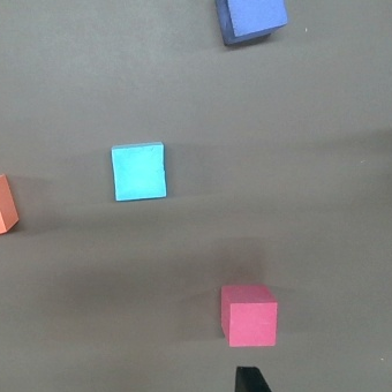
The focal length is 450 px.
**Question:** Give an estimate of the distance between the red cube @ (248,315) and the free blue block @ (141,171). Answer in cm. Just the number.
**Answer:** 22.2

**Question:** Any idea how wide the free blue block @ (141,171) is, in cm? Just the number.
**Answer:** 5.9

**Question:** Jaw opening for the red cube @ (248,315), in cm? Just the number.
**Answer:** 7.0

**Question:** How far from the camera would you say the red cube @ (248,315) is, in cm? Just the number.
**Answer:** 54.9

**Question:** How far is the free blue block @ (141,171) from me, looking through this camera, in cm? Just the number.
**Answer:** 51.0

